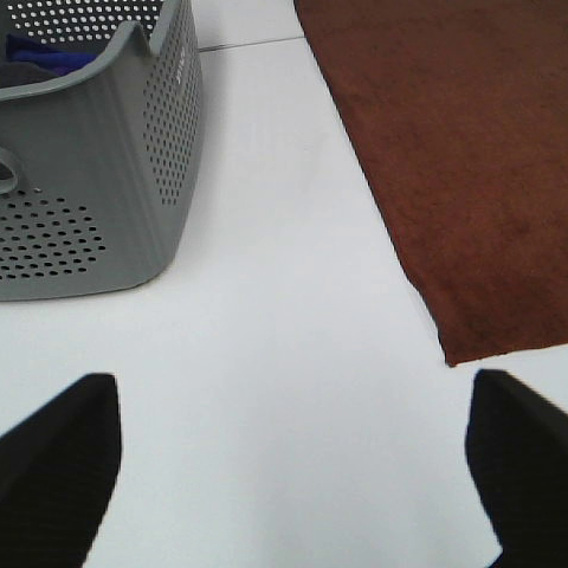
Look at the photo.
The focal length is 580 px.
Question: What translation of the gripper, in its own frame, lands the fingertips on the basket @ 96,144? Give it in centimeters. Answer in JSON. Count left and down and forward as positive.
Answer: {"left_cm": 11.5, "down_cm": -1.0, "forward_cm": 25.7}

